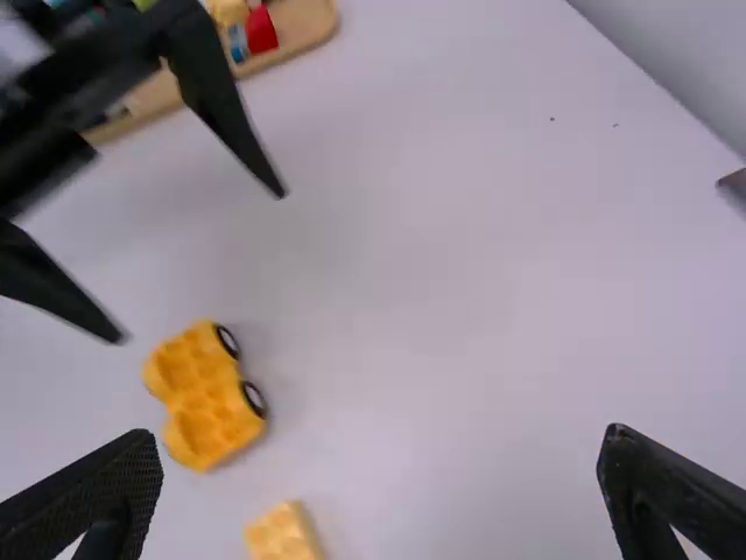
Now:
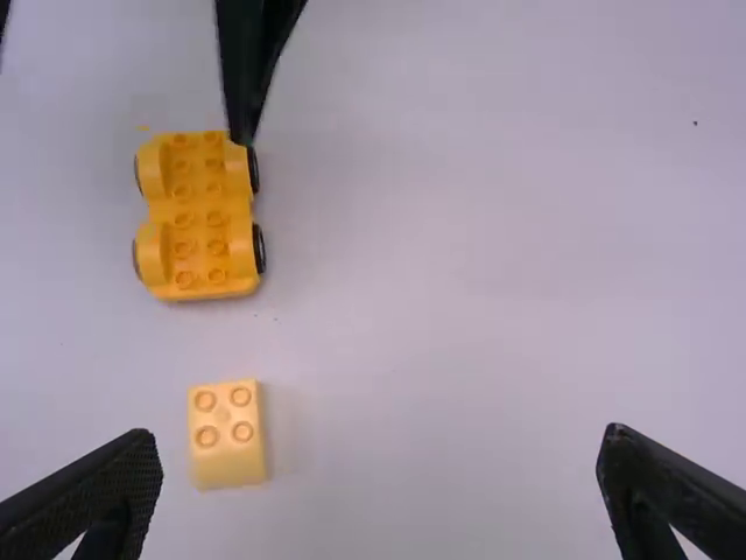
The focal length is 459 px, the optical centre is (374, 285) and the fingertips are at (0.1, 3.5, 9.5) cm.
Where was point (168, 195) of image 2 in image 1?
[175, 391]
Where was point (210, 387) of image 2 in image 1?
[258, 523]
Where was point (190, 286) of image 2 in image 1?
[215, 451]
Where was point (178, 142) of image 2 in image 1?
[168, 351]
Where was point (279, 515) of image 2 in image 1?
out of view
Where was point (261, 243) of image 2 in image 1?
[256, 393]
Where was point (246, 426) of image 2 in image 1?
[294, 541]
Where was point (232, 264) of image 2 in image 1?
[237, 421]
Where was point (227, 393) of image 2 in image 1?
[272, 521]
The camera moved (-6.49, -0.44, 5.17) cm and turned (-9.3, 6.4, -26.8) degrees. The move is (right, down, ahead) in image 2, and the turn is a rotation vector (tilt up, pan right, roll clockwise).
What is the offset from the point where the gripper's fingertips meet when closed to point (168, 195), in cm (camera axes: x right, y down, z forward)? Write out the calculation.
In image 1: (175, 391)
Lens distortion: small
Without the rotation = (175, 391) rotated by (9.3, -6.4, 26.8) degrees = (103, 204)
Disparity in x = 103 - 168 = -65 px
Pixels from centre = 103 - 374 = -271 px
Depth = (focal length * move right - pixels from centre * move ahead) / disparity = (459 * (-6.49) - (-271) * 5.17) / (-65) = (-2978.91 - (-1401.07)) / (-65) = -1577.84 / (-65) = 24.3 cm
Right of the camera = (x - centre x) * depth / focal length = (168 - 374) * 24.3 / 459 = -10.9 cm
Down from the camera = (y - centre y) * depth / focal length = (195 - 285) * 24.3 / 459 = -4.8 cm
Offset = (right, down, depth) - fingertips = (-10.9, -4.8, 24.3) - (0.1, 3.5, 9.5) = (-11.0, -8.3, 14.8) cm
Between the fingers? no
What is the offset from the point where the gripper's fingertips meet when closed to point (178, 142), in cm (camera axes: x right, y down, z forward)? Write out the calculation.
In image 1: (168, 351)
Lens distortion: small
Without the rotation = (168, 351) rotated by (9.3, -6.4, 26.8) degrees = (112, 162)
Disparity in x = 112 - 178 = -66 px
Pixels from centre = 112 - 374 = -262 px
Depth = (focal length * move right - pixels from centre * move ahead) / disparity = (459 * (-6.49) - (-262) * 5.17) / (-66) = (-2978.91 - (-1354.54)) / (-66) = -1624.37 / (-66) = 24.6 cm
Right of the camera = (x - centre x) * depth / focal length = (178 - 374) * 24.6 / 459 = -10.5 cm
Down from the camera = (y - centre y) * depth / focal length = (142 - 285) * 24.6 / 459 = -7.7 cm
Offset = (right, down, depth) - fingertips = (-10.5, -7.7, 24.6) - (0.1, 3.5, 9.5) = (-10.6, -11.2, 15.1) cm
Between the fingers? no
